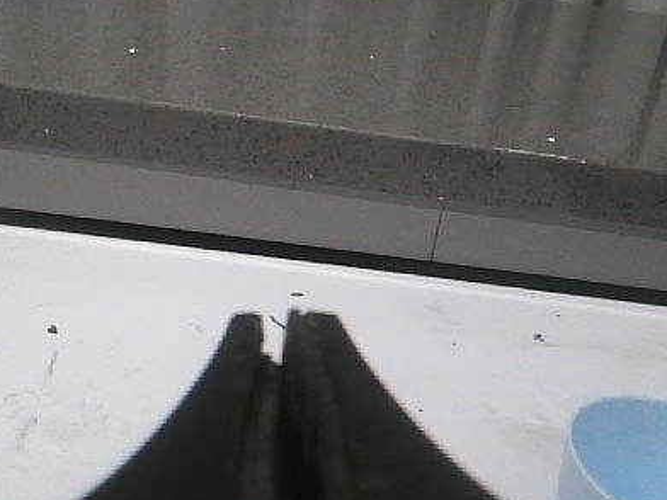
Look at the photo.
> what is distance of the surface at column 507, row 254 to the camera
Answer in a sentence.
It's roughly 0.570 m from the lens.
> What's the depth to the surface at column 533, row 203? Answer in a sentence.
I'd estimate 0.544 m.
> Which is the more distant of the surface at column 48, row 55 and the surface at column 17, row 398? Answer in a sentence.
It would be the surface at column 48, row 55.
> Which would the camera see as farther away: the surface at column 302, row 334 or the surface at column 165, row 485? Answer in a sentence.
The surface at column 302, row 334 is more distant.
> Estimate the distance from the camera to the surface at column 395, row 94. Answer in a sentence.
It's roughly 0.607 m from the lens.
